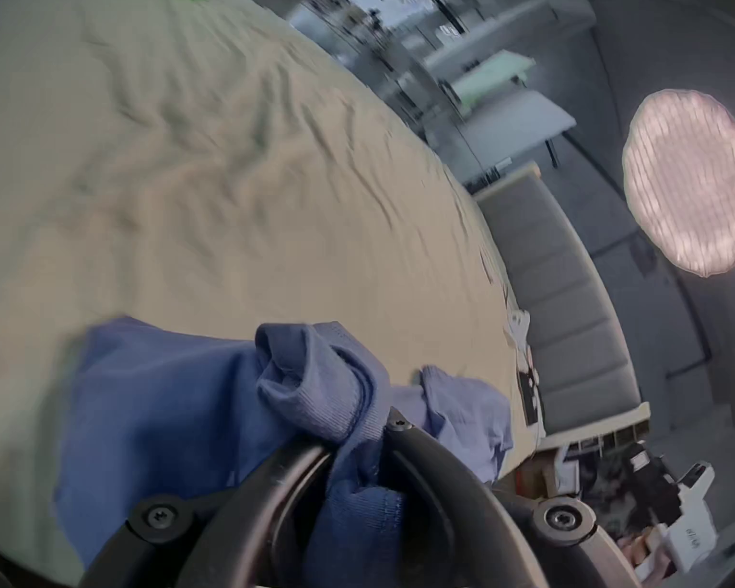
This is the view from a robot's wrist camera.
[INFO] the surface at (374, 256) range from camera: 0.326 m
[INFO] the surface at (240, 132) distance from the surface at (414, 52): 7.362 m
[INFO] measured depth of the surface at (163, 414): 0.094 m
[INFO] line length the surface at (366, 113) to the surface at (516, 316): 0.735 m
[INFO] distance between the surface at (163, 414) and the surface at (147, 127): 0.214 m
